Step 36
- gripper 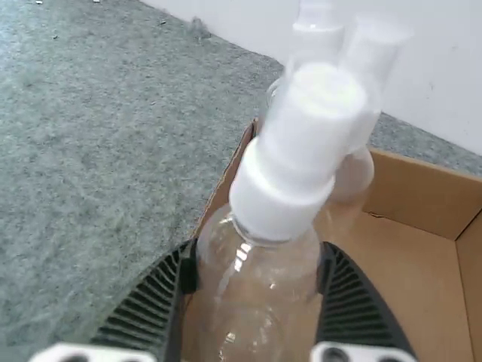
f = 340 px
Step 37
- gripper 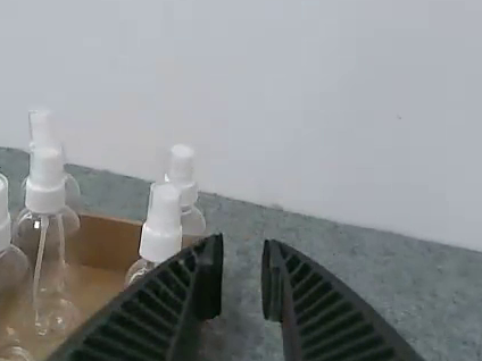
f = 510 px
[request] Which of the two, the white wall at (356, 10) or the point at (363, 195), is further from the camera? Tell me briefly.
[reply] The point at (363, 195) is deeper.
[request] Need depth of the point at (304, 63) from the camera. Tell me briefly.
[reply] It's roughly 47.6 cm from the lens.
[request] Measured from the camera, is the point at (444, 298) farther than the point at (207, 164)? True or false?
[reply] false
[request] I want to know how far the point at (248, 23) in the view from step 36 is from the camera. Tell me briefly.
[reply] Approximately 39.5 cm.
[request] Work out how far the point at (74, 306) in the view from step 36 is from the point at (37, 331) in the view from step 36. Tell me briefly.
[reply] That's roughly 2.0 cm.
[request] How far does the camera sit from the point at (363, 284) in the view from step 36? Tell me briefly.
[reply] The point at (363, 284) in the view from step 36 sits about 10.0 cm away.
